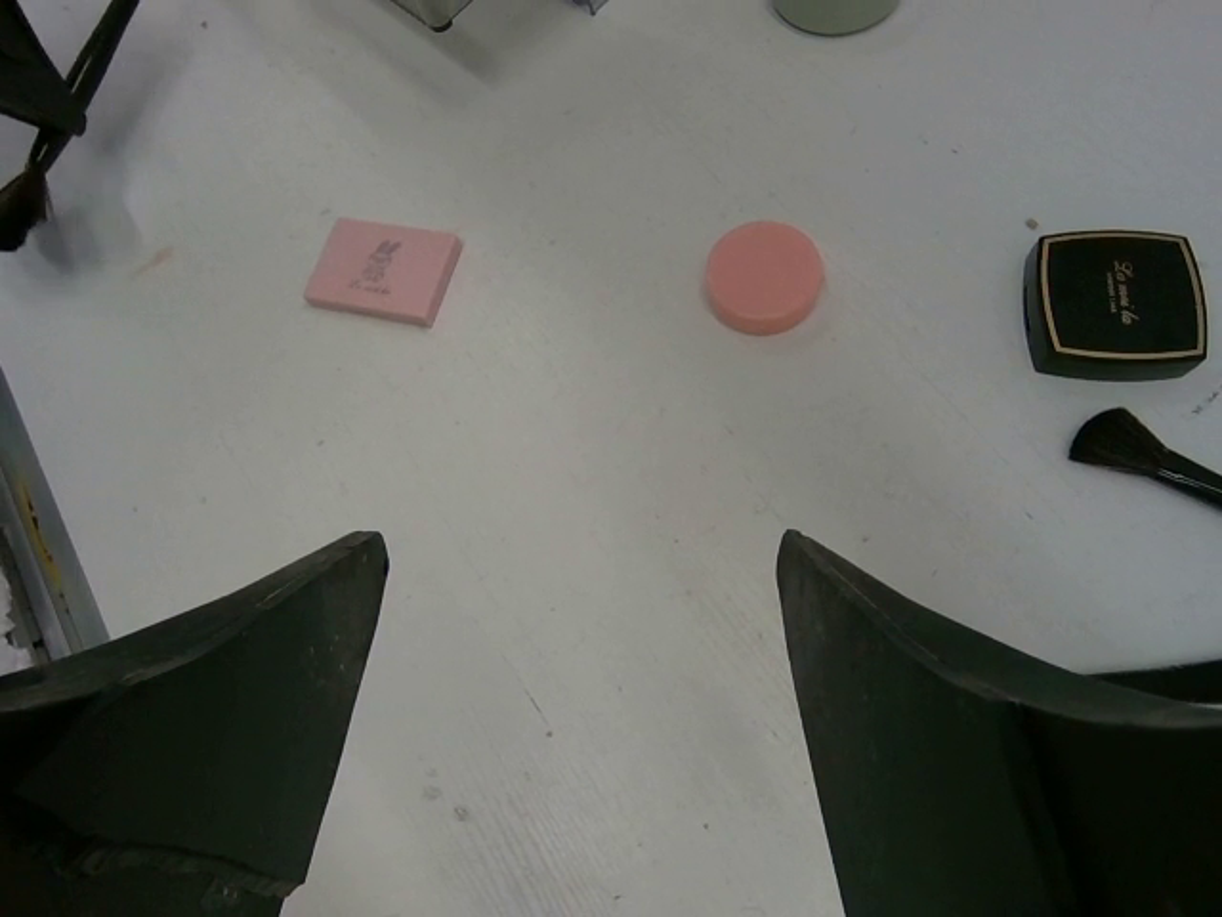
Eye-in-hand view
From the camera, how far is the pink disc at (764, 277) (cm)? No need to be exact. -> Looks like 35 cm.
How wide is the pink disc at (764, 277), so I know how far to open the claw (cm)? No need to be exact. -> It's about 6 cm across.
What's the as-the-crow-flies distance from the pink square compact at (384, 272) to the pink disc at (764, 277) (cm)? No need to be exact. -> Around 20 cm.
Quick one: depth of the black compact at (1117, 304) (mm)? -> 321 mm.
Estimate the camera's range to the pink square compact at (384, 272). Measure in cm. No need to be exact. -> 40 cm from the camera.
